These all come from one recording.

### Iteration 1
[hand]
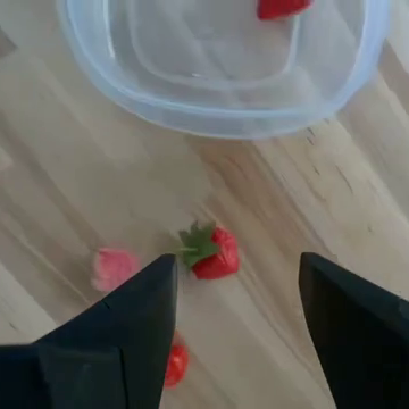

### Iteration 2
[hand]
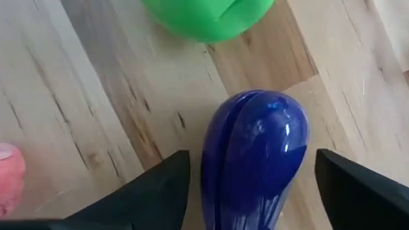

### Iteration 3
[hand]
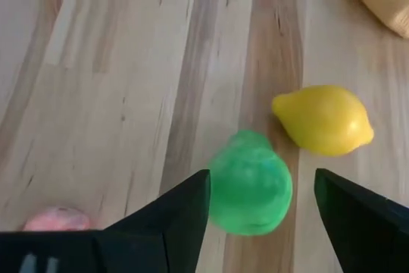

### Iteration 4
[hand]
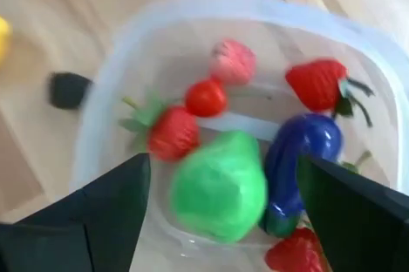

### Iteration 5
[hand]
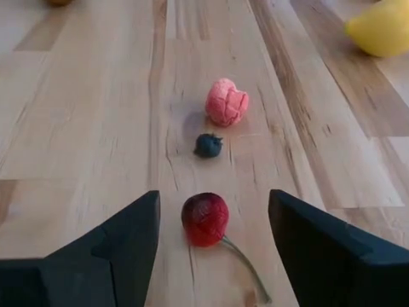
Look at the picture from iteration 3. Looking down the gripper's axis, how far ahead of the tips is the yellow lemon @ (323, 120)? That'd be 0.038 metres.
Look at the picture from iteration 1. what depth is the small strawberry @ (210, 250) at I'd say 0.207 metres.
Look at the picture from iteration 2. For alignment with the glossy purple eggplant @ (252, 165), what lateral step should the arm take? It's 0.004 metres left.
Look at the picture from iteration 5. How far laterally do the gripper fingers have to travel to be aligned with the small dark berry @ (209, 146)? That's 0.001 metres left.
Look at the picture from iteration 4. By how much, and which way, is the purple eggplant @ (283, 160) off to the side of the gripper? Approximately 0.036 metres right.
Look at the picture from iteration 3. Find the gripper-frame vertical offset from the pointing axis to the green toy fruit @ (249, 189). It's 0.008 metres down.
